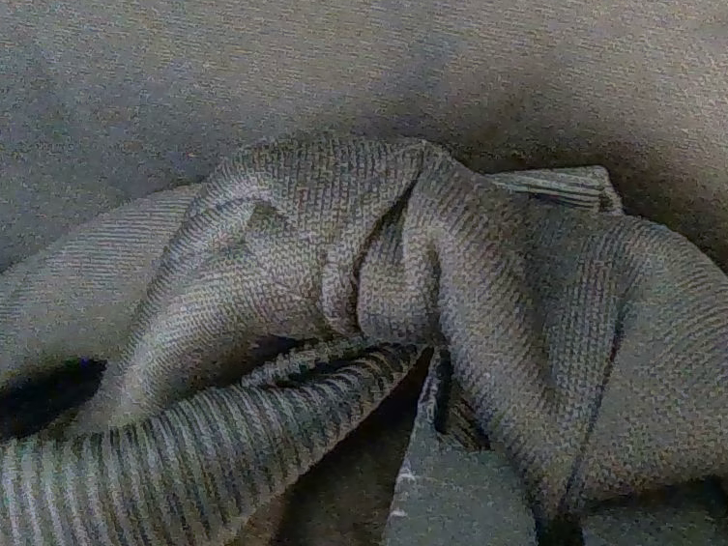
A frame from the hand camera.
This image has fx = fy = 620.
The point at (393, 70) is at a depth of 4.8 inches.
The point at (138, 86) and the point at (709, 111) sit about 4.3 inches from each other.
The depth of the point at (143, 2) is 5.0 inches.
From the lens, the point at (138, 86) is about 5.1 inches away.
